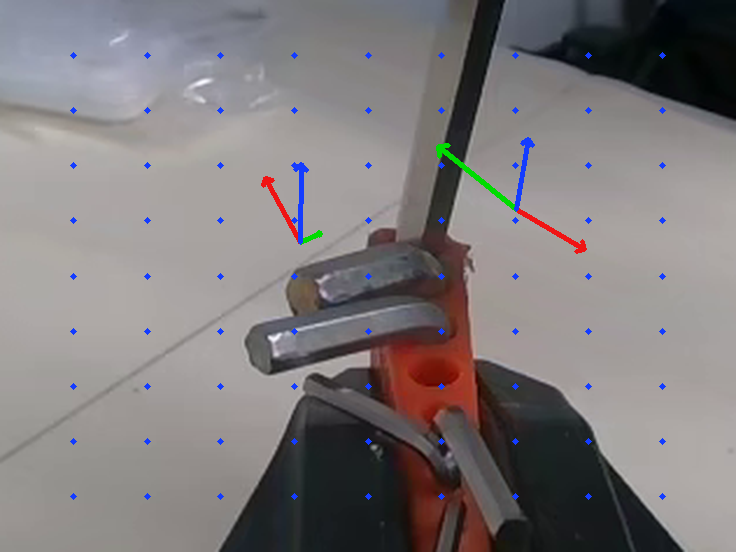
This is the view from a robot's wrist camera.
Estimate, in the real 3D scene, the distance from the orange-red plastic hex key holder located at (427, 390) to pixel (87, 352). Around 25.3 centimeters
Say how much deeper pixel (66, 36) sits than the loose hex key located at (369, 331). Around 38.6 centimeters
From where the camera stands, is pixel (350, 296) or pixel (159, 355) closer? Pixel (350, 296)
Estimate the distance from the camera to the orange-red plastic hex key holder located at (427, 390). Around 8.3 centimeters
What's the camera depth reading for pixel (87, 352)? Around 31.3 centimeters
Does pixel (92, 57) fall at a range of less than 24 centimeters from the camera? No
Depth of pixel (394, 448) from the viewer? Around 7.5 centimeters
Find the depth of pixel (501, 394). Around 8.6 centimeters
